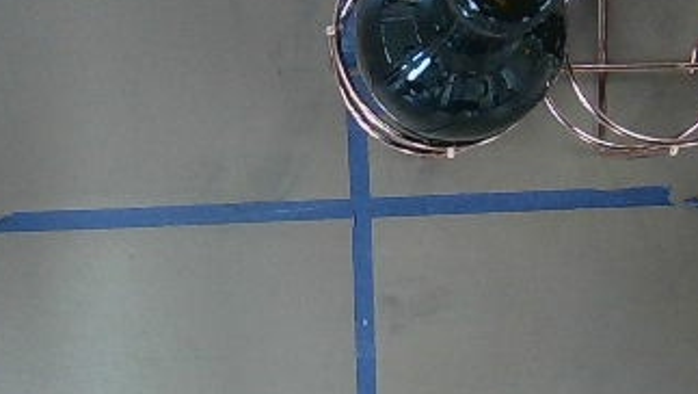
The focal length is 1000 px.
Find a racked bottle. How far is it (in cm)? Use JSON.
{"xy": [463, 14], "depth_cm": 24.2}
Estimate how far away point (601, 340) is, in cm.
50.4
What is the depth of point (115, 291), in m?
0.50
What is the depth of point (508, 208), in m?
0.50
